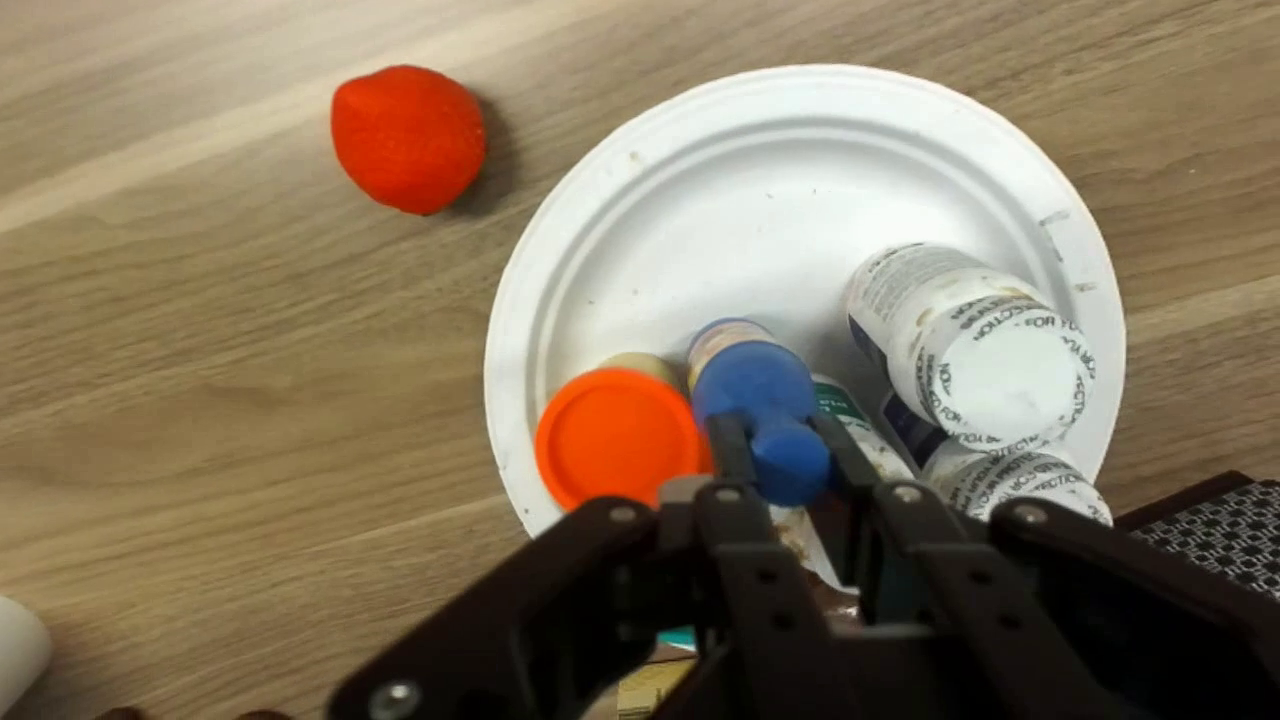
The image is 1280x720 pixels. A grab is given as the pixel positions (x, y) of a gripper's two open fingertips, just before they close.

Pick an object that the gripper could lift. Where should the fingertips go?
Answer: [[414, 33], [440, 244]]

